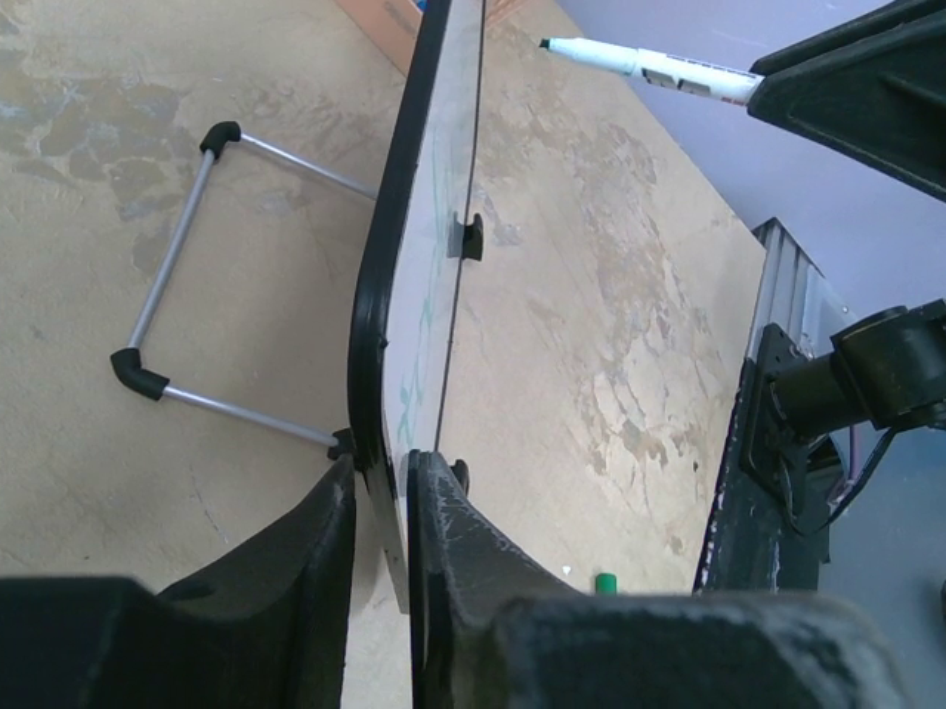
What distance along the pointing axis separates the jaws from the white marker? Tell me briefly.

0.129 meters in the pointing direction.

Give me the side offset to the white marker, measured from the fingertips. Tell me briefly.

Approximately 0.096 meters right.

